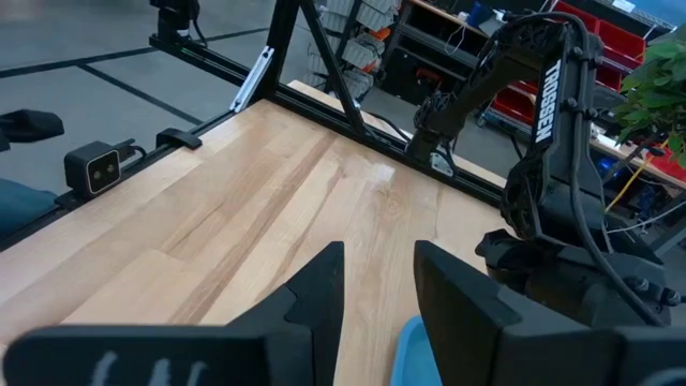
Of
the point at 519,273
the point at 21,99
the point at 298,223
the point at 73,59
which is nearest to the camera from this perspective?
the point at 519,273

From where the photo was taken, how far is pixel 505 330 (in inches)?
2.23

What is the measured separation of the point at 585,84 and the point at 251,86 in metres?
0.536

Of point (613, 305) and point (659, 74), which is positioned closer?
point (613, 305)

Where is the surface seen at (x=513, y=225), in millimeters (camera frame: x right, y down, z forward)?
(143, 25, 291)

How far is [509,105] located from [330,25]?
2314mm

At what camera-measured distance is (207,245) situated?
387 mm

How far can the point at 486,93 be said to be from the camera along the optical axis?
0.543m

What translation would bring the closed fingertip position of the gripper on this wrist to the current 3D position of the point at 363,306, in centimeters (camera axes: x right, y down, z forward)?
(1.2, 10.8, 29.3)

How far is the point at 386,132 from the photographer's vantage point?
78.0 cm

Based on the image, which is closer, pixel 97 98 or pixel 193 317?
pixel 193 317

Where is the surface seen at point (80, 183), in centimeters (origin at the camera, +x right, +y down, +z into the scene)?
(-27.6, -1.3, 36.1)

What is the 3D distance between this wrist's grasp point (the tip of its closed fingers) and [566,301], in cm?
19.1

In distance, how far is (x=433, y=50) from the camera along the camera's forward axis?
11.275 feet

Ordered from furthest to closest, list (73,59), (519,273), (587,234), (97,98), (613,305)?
(73,59)
(97,98)
(519,273)
(587,234)
(613,305)

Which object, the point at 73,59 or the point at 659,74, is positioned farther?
the point at 73,59

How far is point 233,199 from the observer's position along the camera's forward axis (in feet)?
1.510

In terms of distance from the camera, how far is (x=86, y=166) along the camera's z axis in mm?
353

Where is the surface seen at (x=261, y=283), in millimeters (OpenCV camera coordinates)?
(-89, 94, 374)

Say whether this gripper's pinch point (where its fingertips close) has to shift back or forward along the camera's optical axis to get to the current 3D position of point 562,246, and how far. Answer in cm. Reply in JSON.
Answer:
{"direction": "forward", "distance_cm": 15.1}

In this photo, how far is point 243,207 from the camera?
45.7cm

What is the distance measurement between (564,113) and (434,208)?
1.105 feet

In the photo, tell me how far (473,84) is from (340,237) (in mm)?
322

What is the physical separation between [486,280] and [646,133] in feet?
2.094

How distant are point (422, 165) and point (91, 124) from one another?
5.597 feet

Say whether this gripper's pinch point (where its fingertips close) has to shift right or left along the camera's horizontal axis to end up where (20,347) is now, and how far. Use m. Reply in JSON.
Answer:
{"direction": "left", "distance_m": 0.044}

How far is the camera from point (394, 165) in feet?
2.334
